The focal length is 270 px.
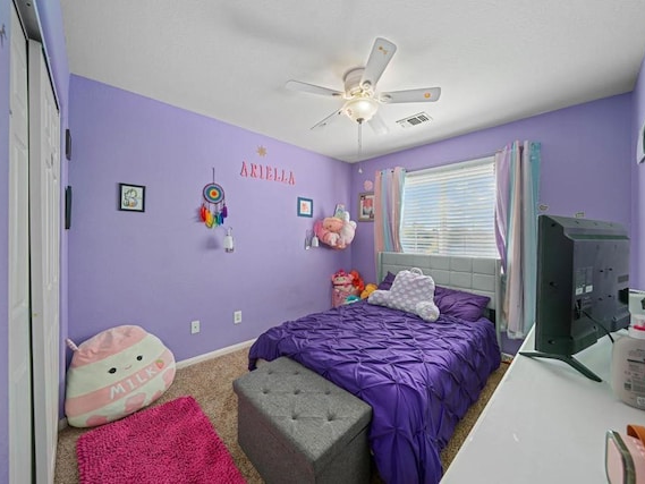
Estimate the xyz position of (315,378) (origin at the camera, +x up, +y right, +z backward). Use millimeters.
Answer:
(-775, -33, -1529)

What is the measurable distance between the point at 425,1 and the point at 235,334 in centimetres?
304

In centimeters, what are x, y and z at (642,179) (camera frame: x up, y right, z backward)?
(40, 208, -166)

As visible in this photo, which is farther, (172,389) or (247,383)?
(172,389)

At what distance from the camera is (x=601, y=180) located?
81.2 inches

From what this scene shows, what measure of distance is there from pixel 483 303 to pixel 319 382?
5.84ft

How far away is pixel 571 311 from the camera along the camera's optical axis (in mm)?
843

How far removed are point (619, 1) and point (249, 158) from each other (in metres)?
2.79

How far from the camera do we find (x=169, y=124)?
2407mm

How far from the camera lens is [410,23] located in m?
1.41

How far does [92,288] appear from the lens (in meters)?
2.09

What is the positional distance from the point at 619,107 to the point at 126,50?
3.51 metres

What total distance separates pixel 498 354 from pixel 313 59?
2.76 meters

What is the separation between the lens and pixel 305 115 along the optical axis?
8.20 feet

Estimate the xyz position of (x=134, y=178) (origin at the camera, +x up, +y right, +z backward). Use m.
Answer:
(0.52, -1.53, -2.26)

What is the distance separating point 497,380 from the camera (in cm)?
220

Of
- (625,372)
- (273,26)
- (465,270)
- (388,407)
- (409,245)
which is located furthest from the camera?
(409,245)

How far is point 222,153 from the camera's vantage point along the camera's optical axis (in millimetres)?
2723

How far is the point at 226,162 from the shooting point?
2751mm

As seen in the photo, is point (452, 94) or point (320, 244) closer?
point (452, 94)

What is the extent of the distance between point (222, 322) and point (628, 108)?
3899mm

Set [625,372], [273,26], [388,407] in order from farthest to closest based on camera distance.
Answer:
[273,26] > [388,407] > [625,372]
